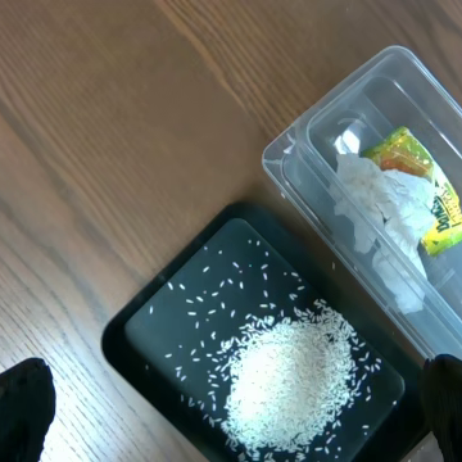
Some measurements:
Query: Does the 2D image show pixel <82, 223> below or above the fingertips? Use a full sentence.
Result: Pixel <82, 223> appears above the fingertips in the 2D image.
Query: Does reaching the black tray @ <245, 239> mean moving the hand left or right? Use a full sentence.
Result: To center on the black tray @ <245, 239>, the arm must translate right.
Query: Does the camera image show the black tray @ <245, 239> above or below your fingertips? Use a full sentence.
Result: The black tray @ <245, 239> appears above the fingertips in the camera image.
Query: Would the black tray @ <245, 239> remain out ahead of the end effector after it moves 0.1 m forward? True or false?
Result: True.
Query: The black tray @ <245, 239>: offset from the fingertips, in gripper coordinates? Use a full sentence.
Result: Using the gripper's own axes, the move from the fingertips to the black tray @ <245, 239> is 0.011 m to the right, 0.116 m down and 0.296 m forward.
